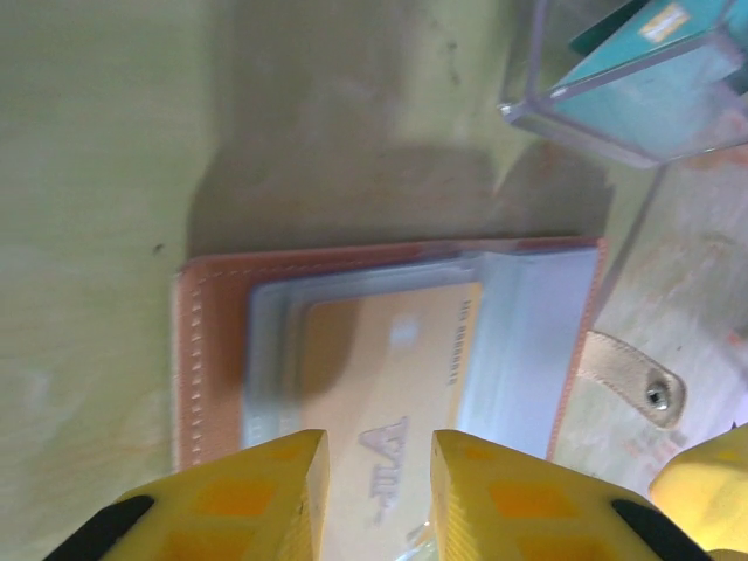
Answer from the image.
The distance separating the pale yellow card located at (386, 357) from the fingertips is 1.7 cm.
